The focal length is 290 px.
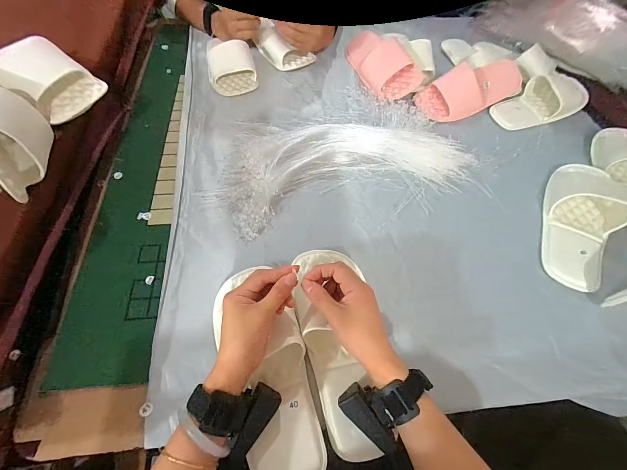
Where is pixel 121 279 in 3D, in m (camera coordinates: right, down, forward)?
(-0.279, 0.065, 0.425)

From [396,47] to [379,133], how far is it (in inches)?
7.83

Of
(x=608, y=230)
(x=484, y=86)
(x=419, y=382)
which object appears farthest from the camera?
(x=484, y=86)

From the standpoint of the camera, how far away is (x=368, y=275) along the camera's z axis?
0.442 meters

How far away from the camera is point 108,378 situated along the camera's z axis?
1.225 ft

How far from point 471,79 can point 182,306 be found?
2.233 ft

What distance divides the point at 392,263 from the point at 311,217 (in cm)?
15.2

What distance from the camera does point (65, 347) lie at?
381mm

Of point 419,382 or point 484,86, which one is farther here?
point 484,86

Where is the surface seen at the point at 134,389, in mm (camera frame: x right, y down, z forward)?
(-227, 195, 370)

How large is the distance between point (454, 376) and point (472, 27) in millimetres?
898

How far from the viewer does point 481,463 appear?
0.281m

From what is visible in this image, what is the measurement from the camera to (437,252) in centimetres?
47.3

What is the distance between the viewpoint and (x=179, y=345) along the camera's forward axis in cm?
38.7

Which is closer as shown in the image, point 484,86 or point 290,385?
point 290,385

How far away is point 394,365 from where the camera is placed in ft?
0.992

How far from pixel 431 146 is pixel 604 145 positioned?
0.383m

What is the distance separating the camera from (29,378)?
1.204 feet

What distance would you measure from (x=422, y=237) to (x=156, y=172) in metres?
0.477

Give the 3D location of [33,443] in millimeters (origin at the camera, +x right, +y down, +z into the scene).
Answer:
(-324, 241, 339)

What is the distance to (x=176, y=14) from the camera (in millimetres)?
776

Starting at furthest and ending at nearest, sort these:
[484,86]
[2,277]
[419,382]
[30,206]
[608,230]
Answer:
[484,86]
[608,230]
[30,206]
[2,277]
[419,382]

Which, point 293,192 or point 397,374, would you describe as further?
point 293,192
